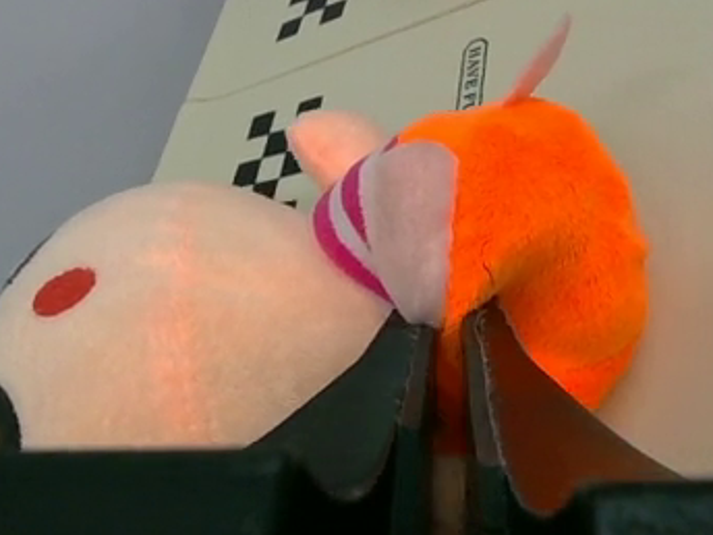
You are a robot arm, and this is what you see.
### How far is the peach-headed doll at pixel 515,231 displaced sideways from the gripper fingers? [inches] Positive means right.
+0.5

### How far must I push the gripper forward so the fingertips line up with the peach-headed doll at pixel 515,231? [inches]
0.3

